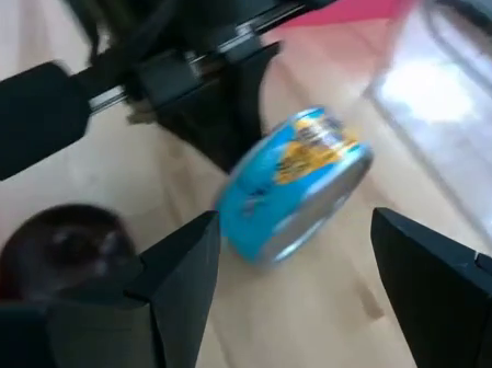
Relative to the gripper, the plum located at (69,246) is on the left.
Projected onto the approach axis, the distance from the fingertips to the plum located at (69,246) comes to 3.3 cm.
